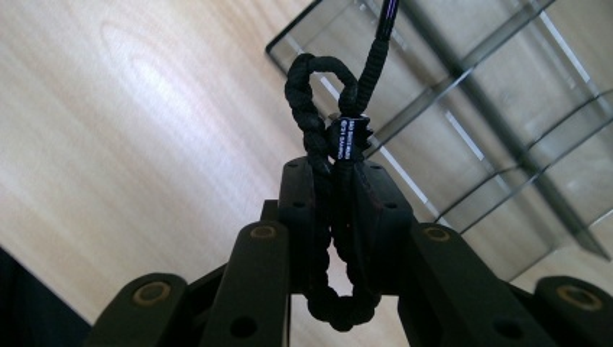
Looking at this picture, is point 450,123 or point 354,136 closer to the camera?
point 354,136

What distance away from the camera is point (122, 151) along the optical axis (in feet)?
0.566

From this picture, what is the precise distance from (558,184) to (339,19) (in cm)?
14.7

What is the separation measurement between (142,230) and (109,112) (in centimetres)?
6.9

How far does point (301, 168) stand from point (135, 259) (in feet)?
0.483

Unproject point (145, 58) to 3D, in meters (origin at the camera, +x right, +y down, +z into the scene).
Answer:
(-0.084, -0.060, 0.163)

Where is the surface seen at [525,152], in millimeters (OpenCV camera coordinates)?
(117, -11, 167)

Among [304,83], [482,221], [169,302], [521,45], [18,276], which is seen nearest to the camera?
[169,302]

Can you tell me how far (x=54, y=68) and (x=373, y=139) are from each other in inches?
6.81

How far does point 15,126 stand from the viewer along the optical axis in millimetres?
171

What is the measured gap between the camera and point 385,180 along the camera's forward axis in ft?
0.272

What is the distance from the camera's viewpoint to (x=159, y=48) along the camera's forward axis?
16.1cm

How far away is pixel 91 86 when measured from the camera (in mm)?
166

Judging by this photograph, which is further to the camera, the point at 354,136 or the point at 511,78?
the point at 511,78

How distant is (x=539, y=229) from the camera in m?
0.176

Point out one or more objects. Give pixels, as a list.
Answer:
- braided black cord (318, 145)

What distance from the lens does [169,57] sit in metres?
0.162

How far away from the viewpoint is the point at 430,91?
162 mm
